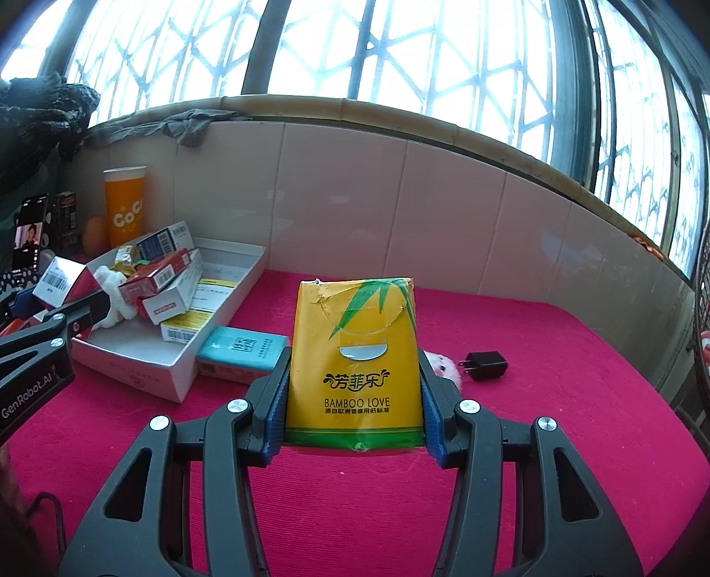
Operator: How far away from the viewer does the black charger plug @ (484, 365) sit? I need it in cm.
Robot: Approx. 25.3 centimeters.
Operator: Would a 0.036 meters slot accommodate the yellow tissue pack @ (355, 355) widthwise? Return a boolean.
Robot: False
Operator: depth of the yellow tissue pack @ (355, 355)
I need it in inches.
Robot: Approx. 3.8 inches.
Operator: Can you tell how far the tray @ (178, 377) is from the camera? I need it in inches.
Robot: Approx. 6.6 inches.
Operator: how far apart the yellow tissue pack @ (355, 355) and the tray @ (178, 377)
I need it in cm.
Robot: Approx. 15.4 centimeters.
